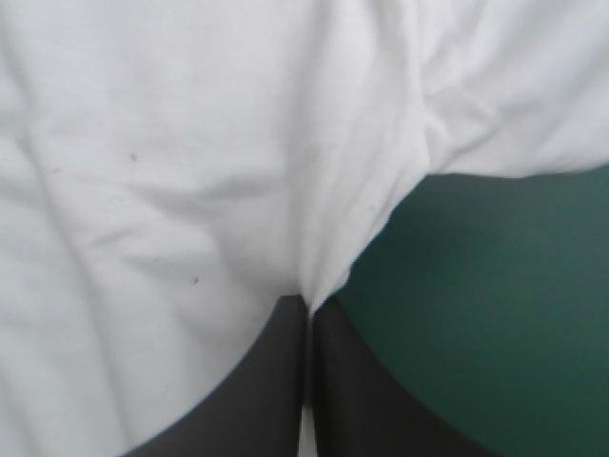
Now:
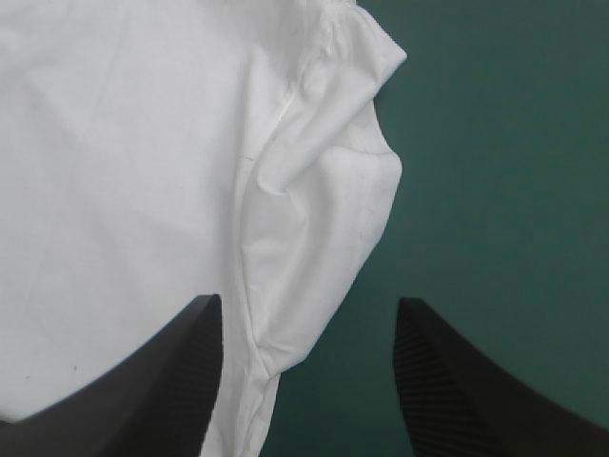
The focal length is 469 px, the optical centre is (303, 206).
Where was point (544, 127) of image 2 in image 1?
out of view
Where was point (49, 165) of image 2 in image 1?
out of view
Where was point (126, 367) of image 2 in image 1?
on the gripper
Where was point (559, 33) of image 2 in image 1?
out of view
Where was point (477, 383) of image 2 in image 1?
on the gripper
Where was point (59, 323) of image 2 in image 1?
out of view
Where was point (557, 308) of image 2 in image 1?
out of view
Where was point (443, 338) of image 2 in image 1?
on the gripper
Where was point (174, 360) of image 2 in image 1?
on the gripper
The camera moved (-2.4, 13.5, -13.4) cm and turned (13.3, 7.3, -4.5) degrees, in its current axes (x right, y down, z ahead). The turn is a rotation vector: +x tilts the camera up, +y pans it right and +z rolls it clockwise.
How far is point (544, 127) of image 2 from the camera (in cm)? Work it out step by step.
In image 1: out of view, so can't triangulate
Estimated depth: about 29.4 cm
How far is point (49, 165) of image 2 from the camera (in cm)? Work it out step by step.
In image 1: out of view, so can't triangulate
Estimated depth: about 29.6 cm
